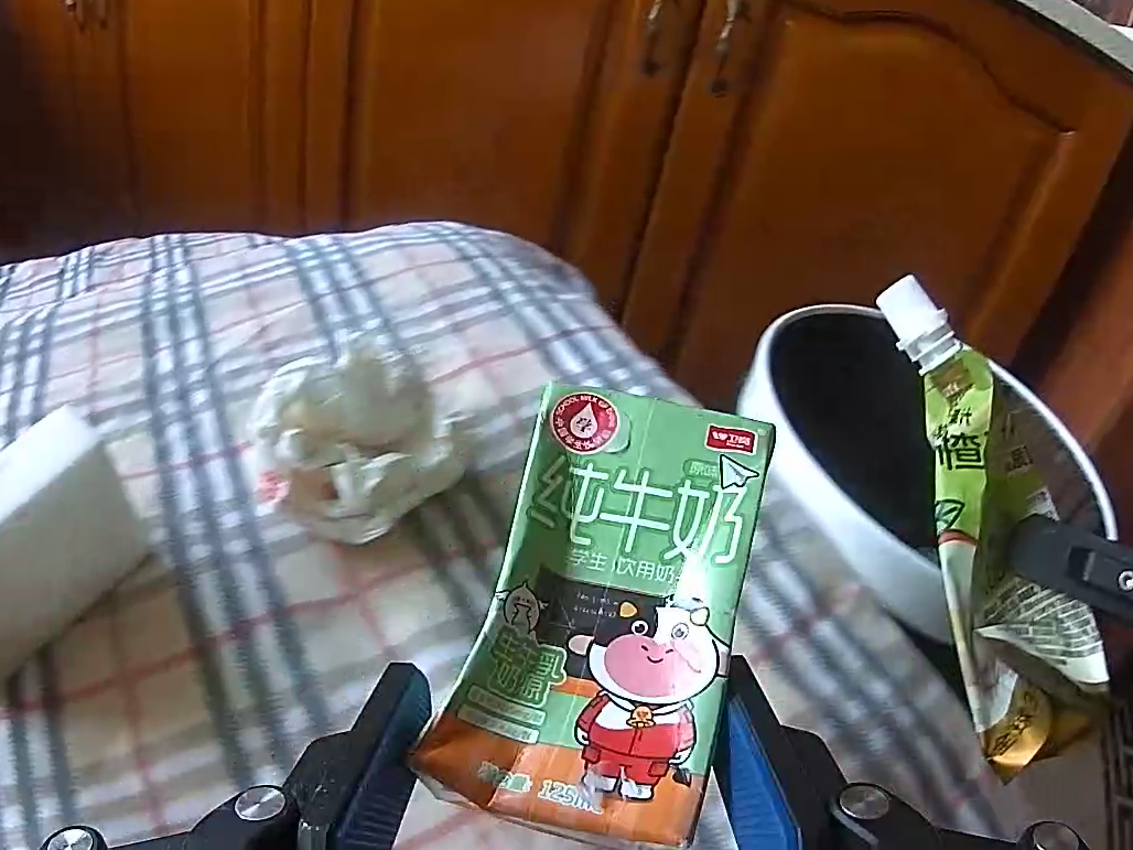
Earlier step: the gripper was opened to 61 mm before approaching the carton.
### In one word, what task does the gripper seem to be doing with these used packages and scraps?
Cleaning

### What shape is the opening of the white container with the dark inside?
Round

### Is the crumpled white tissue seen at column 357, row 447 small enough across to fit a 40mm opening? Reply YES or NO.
NO

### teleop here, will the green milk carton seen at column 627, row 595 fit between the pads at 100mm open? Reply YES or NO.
YES

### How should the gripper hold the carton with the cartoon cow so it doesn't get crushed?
Gently, by its sides

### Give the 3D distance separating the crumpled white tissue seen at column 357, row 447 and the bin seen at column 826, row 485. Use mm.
161mm

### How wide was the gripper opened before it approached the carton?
61 mm

